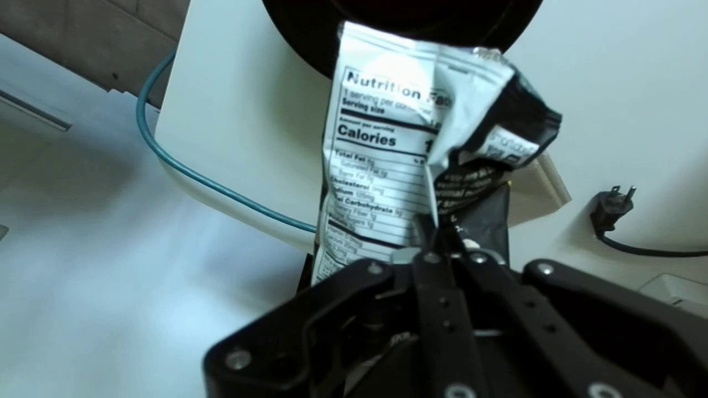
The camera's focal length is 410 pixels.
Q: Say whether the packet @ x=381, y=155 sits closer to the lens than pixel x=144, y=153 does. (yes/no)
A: Yes.
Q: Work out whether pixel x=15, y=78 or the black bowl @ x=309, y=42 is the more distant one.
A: Pixel x=15, y=78 is farther.
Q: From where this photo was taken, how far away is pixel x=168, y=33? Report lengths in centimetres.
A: It's 116.8 centimetres away.
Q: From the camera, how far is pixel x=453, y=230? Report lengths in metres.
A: 0.151 metres from the camera.
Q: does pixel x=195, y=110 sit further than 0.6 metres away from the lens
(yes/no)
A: No.
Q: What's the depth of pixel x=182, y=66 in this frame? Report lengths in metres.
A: Somewhere near 0.368 metres.
